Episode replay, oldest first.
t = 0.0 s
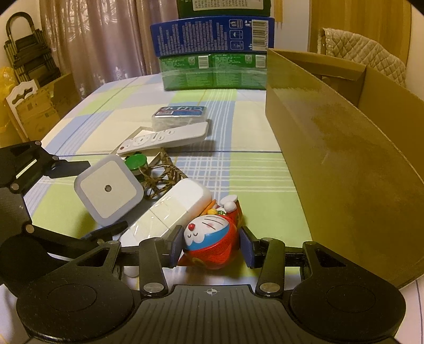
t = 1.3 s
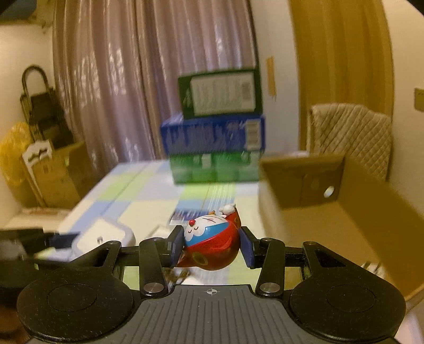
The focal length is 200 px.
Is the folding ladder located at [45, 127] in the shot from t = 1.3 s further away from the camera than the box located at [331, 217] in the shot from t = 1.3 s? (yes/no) Yes
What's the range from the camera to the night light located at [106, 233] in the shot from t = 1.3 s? Approx. 19 centimeters
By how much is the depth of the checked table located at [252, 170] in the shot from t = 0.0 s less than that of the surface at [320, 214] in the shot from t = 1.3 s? 15 centimeters
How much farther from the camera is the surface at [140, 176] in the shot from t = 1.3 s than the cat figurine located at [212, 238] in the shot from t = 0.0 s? 56 centimeters
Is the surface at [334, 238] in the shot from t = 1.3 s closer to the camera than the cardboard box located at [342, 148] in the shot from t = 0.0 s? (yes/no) No
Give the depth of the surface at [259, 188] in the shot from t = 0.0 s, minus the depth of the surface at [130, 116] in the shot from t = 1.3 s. -127 centimeters
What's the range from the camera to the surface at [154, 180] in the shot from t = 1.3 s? Approx. 64 centimeters
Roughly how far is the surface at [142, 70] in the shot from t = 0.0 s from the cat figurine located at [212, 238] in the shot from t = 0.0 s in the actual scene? Approx. 157 centimeters
